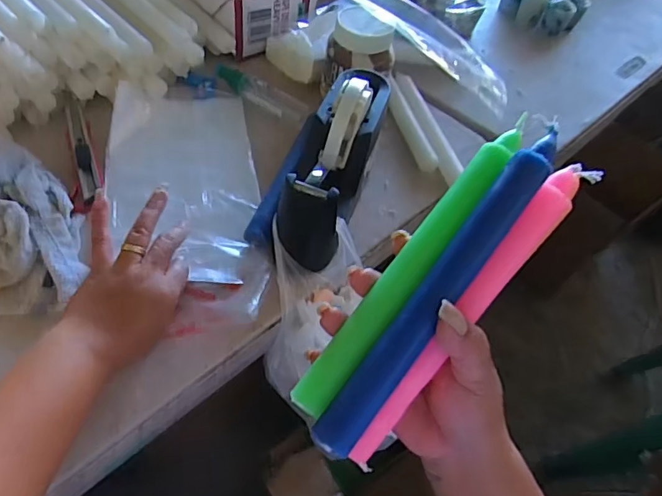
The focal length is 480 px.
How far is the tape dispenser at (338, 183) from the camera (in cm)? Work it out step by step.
Edges: (364, 70), (293, 261)
Actual size ≈ 19.1 cm
Apparent size = √((364 - 293)² + (261 - 70)²) = 204 px
Distance from the camera = focal length × actual size / apparent size = 480 × 19.1 / 204 = 44.9 cm
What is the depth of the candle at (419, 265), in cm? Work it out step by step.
Edges: (526, 113), (300, 410)
Actual size ≈ 21.7 cm
Apparent size = √((526 - 300)² + (410 - 113)²) = 373 px
Distance from the camera = focal length × actual size / apparent size = 480 × 21.7 / 373 = 27.9 cm
